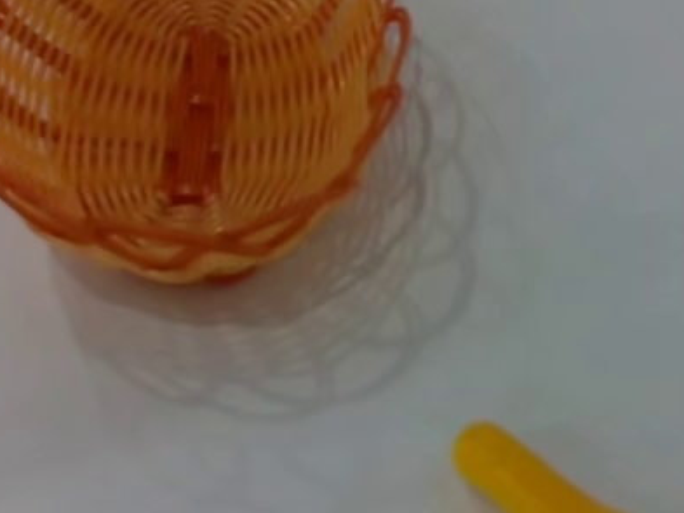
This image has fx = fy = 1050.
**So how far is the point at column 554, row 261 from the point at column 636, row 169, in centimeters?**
About 4.6 cm, straight-line.

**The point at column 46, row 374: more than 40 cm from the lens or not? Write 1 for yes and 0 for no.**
0

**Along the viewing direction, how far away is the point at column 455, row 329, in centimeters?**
About 27.0 cm from the camera.

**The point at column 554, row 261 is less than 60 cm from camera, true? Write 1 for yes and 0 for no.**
1

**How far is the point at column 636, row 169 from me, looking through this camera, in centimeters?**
Depth: 31.0 cm.

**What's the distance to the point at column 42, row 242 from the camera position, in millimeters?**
The point at column 42, row 242 sits about 299 mm away.

